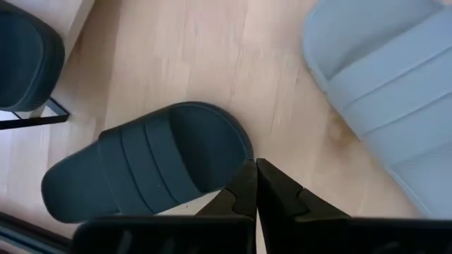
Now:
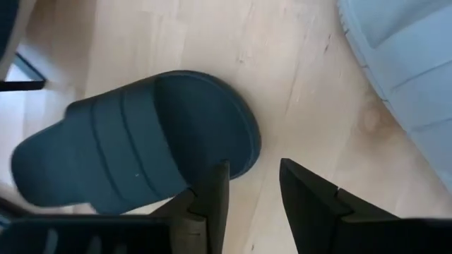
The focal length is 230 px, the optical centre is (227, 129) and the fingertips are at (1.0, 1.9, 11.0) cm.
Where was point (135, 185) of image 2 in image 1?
[158, 194]
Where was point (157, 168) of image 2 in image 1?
[175, 179]
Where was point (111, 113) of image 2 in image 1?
[136, 139]
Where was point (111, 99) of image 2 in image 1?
[136, 127]
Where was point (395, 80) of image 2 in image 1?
[346, 101]
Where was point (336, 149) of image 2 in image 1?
[312, 157]
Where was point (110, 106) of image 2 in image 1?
[135, 132]
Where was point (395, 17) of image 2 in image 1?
[341, 58]
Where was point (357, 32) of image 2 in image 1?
[316, 70]
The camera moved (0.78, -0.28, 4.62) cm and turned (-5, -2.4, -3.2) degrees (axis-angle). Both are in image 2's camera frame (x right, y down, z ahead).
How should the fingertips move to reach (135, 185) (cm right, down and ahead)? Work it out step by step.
Match in image 1: (158, 194)
Lens distortion: small
With the camera's turn undone = (158, 194) rotated by (5, 2.4, 3.2) degrees = (167, 169)
Disparity in x = 167 - 135 = 32 px
Pixels from centre = 167 - 227 = -60 px
Depth = (focal length × move right - pixels from centre × move ahead) / disparity = (230 × 0.78 - (-60) × 4.62) / 32 = (179.4 - (-277.2)) / 32 = 456.6 / 32 = 14.3 cm
Right of the camera = (x - centre x) × depth / focal length = (135 - 227) × 14.3 / 230 = -5.7 cm
Down from the camera = (y - centre y) × depth / focal length = (185 - 129) × 14.3 / 230 = 3.5 cm
From the fingertips = (right, down, depth) - fingertips = (-5.7, 3.5, 14.3) - (1.0, 1.9, 11.0) = (-6.7, 1.6, 3.3) cm
If I closed now, would that point be between the fingertips? no
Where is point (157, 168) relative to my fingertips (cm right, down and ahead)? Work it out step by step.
Match in image 1: (175, 179)
Lens distortion: small
With the camera's turn undone = (175, 179) rotated by (5, 2.4, 3.2) degrees = (184, 155)
Disparity in x = 184 - 157 = 27 px
Pixels from centre = 184 - 227 = -43 px
Depth = (focal length × move right - pixels from centre × move ahead) / disparity = (230 × 0.78 - (-43) × 4.62) / 27 = (179.4 - (-198.66)) / 27 = 378.06 / 27 = 14.0 cm
Right of the camera = (x - centre x) × depth / focal length = (157 - 227) × 14.0 / 230 = -4.3 cm
Down from the camera = (y - centre y) × depth / focal length = (168 - 129) × 14.0 / 230 = 2.4 cm
From the fingertips = (right, down, depth) - fingertips = (-4.3, 2.4, 14.0) - (1.0, 1.9, 11.0) = (-5.3, 0.5, 3.0) cm
If I closed now, would that point be between the fingertips? no
